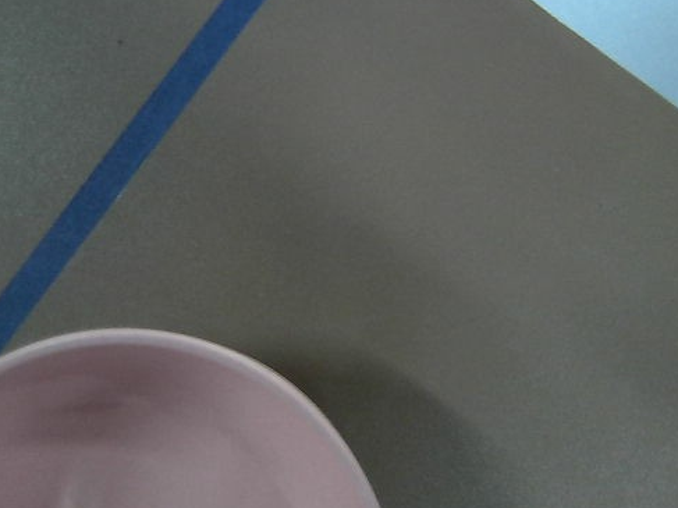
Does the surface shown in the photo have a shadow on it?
Yes, there is a shadow on the surface.

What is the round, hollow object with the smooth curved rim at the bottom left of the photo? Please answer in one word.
Bowl

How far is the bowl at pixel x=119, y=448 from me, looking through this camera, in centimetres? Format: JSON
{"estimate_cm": 18.7}

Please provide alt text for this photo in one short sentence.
A pink bowl rests on a brown surface marked with a blue stripe.

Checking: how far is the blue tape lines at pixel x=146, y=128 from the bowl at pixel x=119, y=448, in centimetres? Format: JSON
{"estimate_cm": 9.3}

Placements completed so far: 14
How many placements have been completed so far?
So far, 14 placements have been completed.

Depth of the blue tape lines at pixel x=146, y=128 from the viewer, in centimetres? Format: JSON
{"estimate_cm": 18.7}

